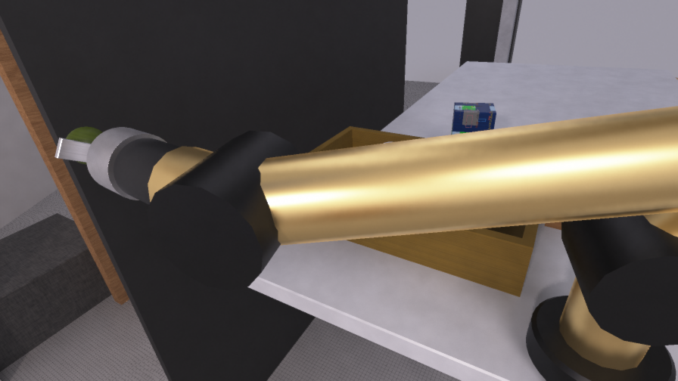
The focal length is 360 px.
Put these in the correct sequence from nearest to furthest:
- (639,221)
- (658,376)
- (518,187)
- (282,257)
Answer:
(518,187)
(639,221)
(658,376)
(282,257)

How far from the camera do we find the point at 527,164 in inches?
8.30

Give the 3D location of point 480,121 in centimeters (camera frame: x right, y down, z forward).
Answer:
(26.4, -13.0, 67.2)

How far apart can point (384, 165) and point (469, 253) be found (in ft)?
0.87

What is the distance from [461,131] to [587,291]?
463 millimetres

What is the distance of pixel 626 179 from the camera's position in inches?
7.99

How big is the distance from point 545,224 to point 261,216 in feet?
1.59

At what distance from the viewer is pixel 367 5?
53.36 inches

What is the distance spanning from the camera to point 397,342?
1.302 ft

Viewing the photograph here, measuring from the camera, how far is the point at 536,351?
1.129 feet

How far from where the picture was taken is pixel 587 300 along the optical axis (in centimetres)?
27.4

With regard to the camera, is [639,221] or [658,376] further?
[658,376]

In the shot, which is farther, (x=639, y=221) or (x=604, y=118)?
(x=639, y=221)

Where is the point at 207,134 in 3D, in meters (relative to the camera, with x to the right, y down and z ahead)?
(-0.304, -0.130, 0.830)

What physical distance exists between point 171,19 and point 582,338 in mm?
807

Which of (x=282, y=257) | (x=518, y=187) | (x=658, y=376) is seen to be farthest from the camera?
(x=282, y=257)

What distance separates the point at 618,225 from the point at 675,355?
0.649ft

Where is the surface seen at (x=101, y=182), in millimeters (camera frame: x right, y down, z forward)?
(-225, -8, 341)

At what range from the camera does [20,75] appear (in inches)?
45.64

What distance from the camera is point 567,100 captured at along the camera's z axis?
1.07 m

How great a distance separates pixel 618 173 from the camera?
20.2 centimetres

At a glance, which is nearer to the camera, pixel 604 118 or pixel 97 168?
pixel 604 118

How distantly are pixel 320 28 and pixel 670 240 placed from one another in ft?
3.52
